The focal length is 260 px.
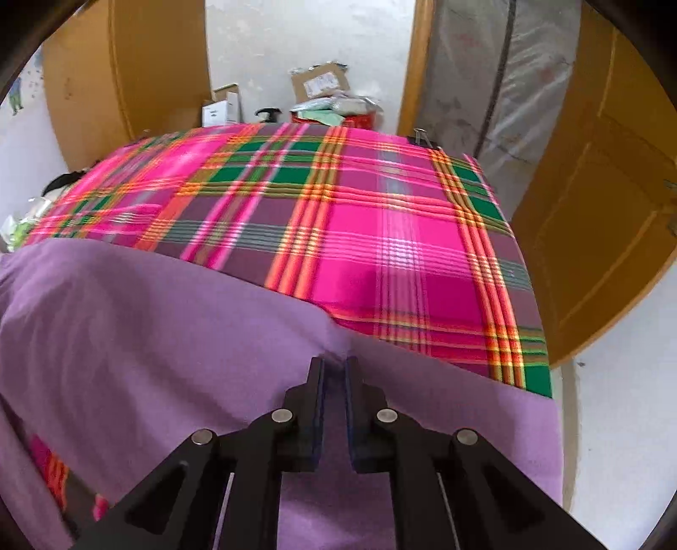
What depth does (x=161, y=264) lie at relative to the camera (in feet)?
0.52

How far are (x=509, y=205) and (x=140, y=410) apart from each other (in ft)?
5.99

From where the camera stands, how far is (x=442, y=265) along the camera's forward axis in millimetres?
180

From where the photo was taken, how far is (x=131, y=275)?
0.503 feet

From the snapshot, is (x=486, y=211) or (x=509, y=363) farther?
(x=486, y=211)

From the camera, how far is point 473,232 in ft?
0.68

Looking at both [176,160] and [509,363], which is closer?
[509,363]

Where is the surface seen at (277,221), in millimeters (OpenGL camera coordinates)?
(-47, 61, -199)

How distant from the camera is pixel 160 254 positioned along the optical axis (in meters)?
0.17

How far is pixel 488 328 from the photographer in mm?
150

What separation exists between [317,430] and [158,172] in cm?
36.8

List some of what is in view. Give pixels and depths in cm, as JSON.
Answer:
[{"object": "bare plaid cloth", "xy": [381, 220], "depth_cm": 20.5}]

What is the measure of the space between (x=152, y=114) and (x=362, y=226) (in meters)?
1.13

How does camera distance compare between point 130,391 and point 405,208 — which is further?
point 405,208

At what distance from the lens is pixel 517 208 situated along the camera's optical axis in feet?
4.20

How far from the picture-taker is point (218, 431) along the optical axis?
0.11 meters

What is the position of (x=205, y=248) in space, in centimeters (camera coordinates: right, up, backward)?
(-10.0, 3.8, -18.0)

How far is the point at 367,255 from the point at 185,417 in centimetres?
15.4
